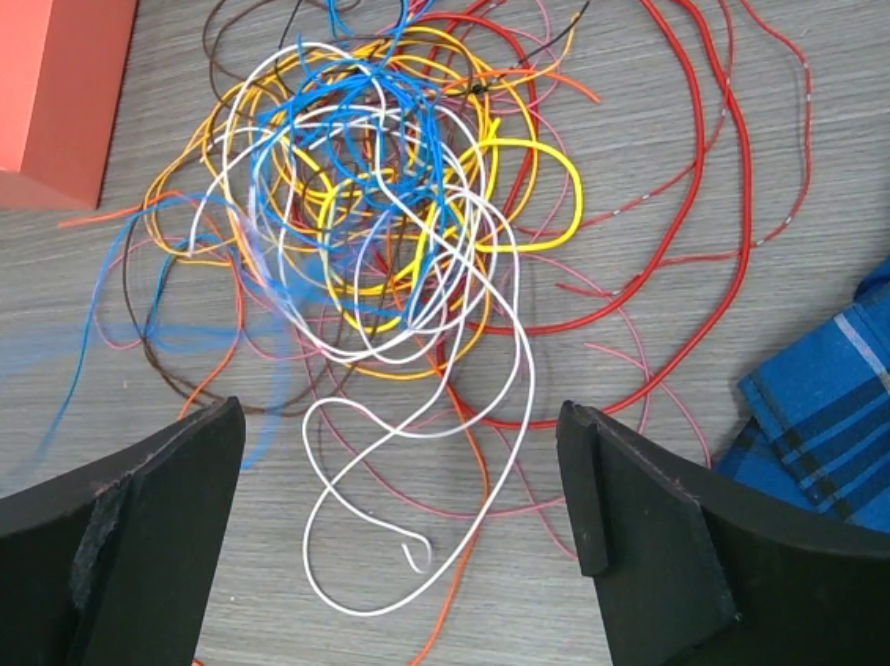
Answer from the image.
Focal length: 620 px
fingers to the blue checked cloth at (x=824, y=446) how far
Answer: 0.178 meters
